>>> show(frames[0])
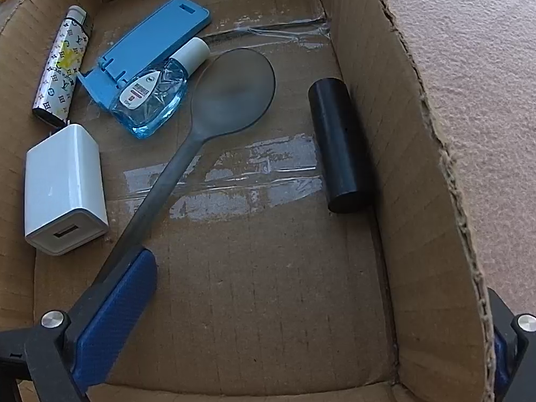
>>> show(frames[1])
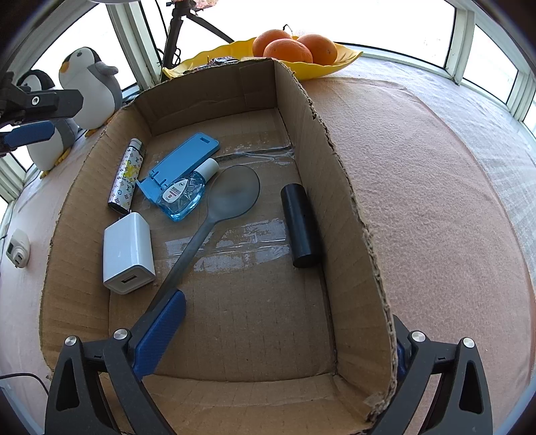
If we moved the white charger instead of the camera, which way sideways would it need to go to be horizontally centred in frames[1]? right
